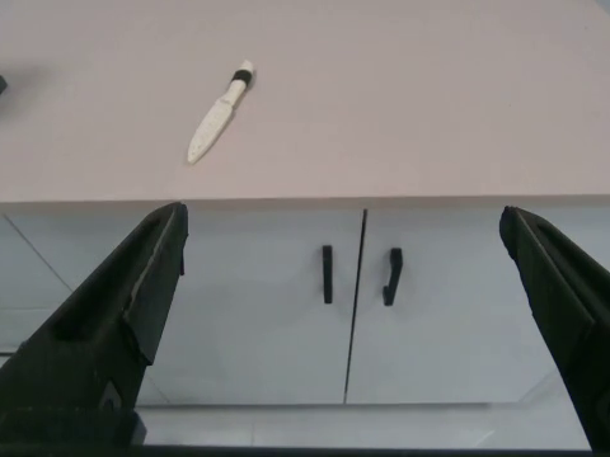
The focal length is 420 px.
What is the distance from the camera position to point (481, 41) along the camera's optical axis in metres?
0.601

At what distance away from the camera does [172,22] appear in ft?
2.162

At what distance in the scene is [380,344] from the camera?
2.245 ft

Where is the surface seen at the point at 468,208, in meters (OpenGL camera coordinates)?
(0.170, 0.021, -0.431)

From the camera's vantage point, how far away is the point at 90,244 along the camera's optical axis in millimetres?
466

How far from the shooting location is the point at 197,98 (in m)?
0.517

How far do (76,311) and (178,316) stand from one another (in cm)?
56.8

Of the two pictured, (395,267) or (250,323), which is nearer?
(395,267)

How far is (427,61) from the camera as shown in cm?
56.6

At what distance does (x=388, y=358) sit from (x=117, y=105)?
22.45 inches

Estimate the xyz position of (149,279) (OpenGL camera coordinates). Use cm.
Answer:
(-3.5, -1.2, -9.5)

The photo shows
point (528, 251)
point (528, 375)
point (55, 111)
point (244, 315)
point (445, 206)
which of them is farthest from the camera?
point (528, 375)

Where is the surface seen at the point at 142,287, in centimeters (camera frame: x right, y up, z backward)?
(-3.5, -1.3, -9.1)

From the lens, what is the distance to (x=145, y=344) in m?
0.092

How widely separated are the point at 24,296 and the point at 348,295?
17.30 inches

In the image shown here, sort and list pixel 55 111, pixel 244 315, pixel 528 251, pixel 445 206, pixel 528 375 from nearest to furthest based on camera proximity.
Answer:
pixel 528 251 < pixel 445 206 < pixel 55 111 < pixel 244 315 < pixel 528 375

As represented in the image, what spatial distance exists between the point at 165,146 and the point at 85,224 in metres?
0.115

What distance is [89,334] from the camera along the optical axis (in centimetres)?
8.1

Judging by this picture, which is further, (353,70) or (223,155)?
(353,70)

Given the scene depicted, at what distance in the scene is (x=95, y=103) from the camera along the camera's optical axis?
514mm

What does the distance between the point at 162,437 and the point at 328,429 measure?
36.4 centimetres

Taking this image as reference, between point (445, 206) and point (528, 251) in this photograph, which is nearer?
point (528, 251)
